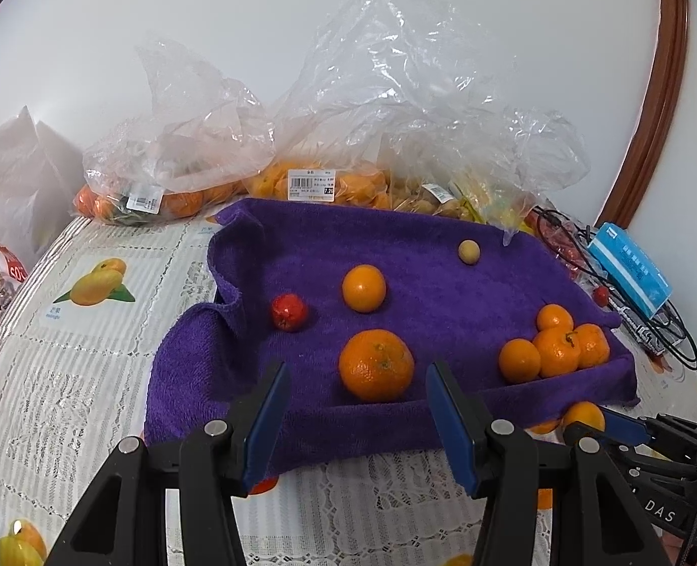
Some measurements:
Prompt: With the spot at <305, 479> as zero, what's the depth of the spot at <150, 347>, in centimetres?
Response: 4.0

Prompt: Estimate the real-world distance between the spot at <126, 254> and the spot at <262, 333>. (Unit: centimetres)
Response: 17.3

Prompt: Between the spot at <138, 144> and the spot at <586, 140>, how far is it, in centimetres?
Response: 70.7

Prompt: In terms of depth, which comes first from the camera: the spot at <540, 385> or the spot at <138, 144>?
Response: spot at <540, 385>

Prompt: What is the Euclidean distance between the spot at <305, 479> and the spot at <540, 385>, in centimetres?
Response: 14.8

